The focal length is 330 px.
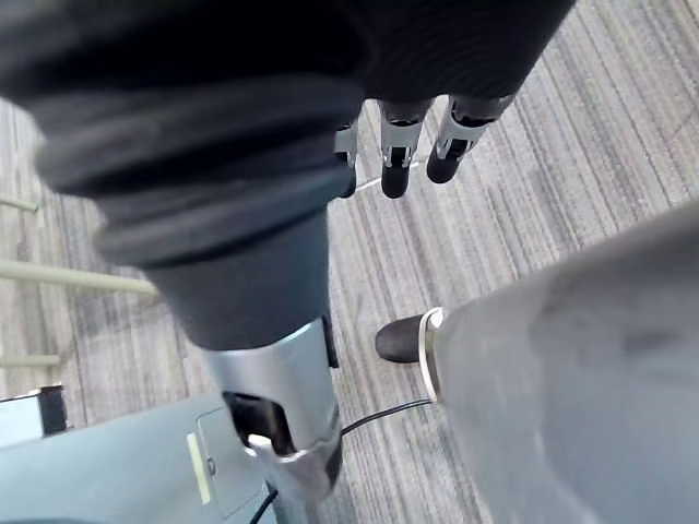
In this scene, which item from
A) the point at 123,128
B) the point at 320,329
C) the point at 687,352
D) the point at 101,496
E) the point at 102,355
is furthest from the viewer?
the point at 102,355

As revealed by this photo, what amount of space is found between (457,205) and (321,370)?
473 mm

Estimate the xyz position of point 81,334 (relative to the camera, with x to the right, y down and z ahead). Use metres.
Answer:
(-0.581, 0.134, 0.742)

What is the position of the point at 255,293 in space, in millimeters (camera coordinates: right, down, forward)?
(-13, 3, 51)

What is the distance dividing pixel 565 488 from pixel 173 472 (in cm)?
42.1

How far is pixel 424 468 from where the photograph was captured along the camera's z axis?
1.543 feet

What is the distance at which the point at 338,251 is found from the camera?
54.8 centimetres

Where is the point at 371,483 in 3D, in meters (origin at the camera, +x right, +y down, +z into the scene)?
(0.047, 0.312, 0.494)

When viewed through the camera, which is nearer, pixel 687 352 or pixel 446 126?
pixel 687 352

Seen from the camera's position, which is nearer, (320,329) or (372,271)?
(320,329)

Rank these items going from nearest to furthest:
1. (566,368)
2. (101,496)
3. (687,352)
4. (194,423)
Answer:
(687,352)
(566,368)
(101,496)
(194,423)

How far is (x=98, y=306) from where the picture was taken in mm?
725

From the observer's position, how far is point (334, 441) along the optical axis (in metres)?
0.074

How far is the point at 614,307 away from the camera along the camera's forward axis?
110 millimetres

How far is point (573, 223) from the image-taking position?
1.407 feet

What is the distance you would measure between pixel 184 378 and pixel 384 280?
42.8 centimetres

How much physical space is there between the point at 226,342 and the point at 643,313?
0.122 metres

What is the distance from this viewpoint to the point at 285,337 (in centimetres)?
5.7

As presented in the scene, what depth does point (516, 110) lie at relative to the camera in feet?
1.550

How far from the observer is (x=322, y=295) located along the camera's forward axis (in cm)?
6.1

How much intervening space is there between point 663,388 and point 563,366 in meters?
0.028

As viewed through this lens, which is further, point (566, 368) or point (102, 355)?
point (102, 355)

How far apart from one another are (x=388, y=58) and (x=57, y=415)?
998 mm
